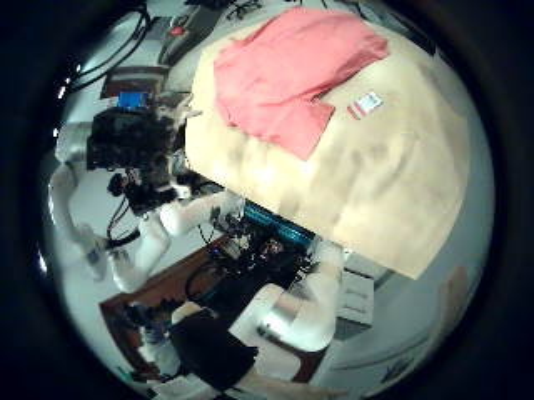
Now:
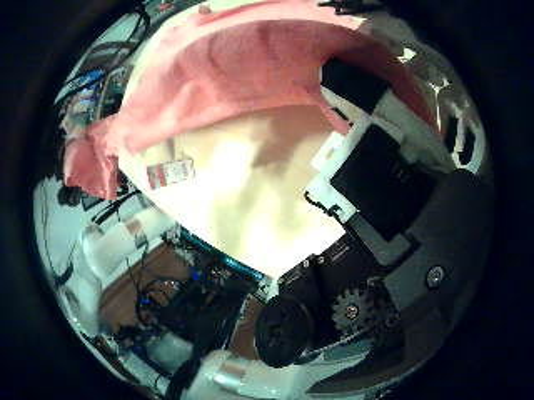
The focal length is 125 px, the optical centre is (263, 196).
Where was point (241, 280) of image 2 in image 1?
[290, 253]
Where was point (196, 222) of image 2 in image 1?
[261, 194]
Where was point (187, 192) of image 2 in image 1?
[257, 172]
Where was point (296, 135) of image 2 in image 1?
[324, 127]
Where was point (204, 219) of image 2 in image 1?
[269, 190]
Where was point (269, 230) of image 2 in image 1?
[315, 189]
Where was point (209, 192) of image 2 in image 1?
[274, 169]
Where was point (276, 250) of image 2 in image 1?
[321, 206]
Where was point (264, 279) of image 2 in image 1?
[311, 245]
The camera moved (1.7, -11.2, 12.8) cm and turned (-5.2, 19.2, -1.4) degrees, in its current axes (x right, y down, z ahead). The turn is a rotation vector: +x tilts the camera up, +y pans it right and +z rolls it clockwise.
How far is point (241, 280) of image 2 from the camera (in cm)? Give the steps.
In image 1: (290, 253)
Lens distortion: too large to triangulate
Depth ≈ 39.8 cm
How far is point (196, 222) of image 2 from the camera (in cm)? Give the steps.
In image 1: (261, 194)
Lens distortion: too large to triangulate
Depth ≈ 28.2 cm
